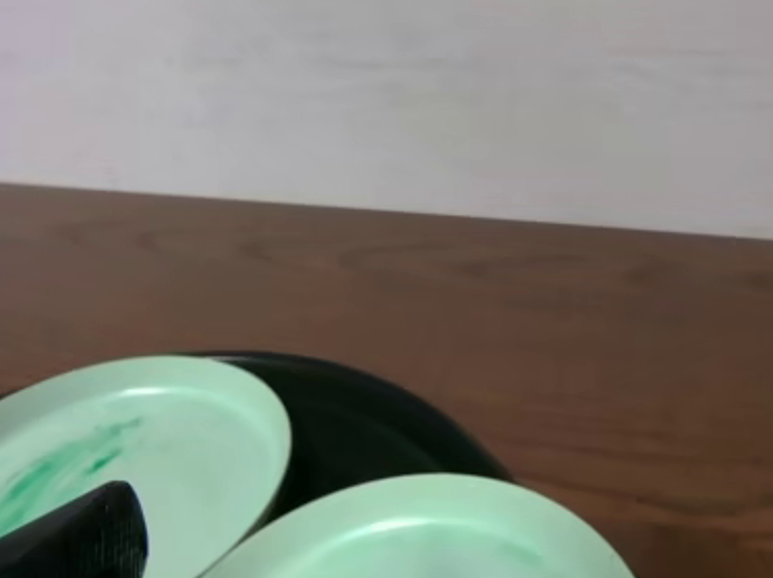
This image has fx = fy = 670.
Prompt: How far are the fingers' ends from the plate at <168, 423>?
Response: It measures 31.7 cm.

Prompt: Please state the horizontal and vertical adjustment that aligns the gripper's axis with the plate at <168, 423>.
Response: Go 16.3 cm to the left and 14.4 cm down.

